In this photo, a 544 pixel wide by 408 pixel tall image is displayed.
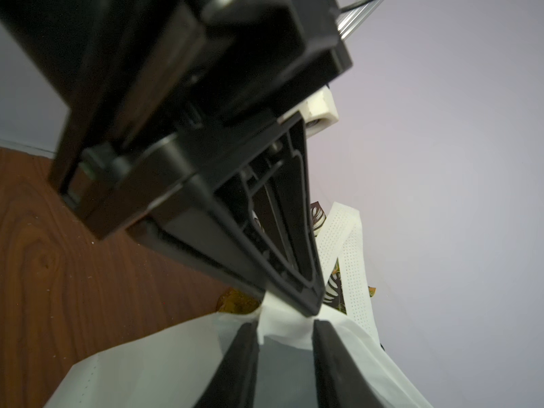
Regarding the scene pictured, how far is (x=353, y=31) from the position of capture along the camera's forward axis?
613 mm

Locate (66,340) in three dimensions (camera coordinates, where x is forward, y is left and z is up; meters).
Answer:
(0.286, 0.255, -0.158)

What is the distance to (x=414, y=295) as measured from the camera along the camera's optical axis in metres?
0.46

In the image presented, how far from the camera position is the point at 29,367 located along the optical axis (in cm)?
25.1

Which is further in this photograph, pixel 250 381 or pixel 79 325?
pixel 79 325

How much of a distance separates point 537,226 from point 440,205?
0.485ft

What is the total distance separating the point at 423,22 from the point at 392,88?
16.6 cm

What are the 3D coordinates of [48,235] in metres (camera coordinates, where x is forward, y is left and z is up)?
(0.348, 0.334, -0.044)

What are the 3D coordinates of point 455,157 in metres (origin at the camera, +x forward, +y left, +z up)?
(0.471, -0.385, 0.091)

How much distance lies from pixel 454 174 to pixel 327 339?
53.9 centimetres

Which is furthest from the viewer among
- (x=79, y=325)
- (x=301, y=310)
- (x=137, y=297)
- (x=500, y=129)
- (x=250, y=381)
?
(x=500, y=129)

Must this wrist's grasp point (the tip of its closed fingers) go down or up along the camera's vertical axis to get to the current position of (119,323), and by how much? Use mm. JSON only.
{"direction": "down", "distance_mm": 115}

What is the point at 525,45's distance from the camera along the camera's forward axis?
1.487 ft

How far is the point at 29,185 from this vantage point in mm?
374

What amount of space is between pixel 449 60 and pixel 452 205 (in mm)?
313

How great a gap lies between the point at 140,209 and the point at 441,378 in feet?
1.93

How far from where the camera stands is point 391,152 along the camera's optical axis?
0.53 m

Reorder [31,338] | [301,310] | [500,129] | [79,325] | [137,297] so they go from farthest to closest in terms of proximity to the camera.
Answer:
[500,129]
[137,297]
[79,325]
[31,338]
[301,310]

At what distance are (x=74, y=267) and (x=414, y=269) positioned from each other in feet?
1.98

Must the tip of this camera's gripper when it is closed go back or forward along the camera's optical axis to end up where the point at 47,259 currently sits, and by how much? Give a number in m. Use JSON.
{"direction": "forward", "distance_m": 0.233}

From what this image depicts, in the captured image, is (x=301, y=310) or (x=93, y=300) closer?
(x=301, y=310)

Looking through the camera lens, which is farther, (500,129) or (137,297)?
(500,129)

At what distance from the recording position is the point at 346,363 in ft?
0.22

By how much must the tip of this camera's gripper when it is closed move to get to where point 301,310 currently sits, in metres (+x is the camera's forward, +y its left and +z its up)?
(0.008, -0.011, 0.006)

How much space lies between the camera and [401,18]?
0.58 meters

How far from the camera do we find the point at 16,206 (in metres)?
0.34

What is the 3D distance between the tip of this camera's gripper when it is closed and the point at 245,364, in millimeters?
29
